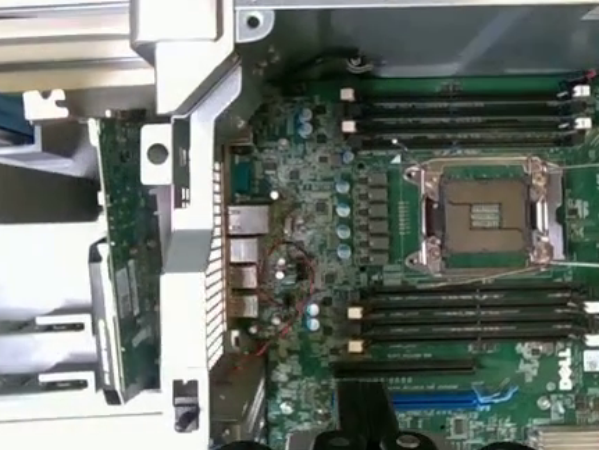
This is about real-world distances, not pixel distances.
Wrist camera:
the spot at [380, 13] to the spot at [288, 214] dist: 16.4 cm
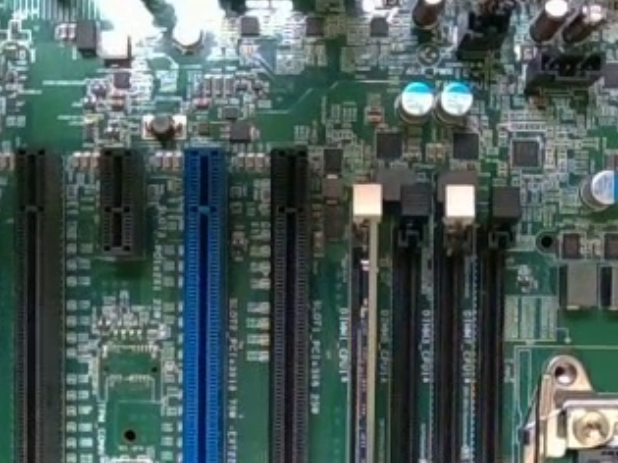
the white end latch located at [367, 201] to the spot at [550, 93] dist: 5.7 cm
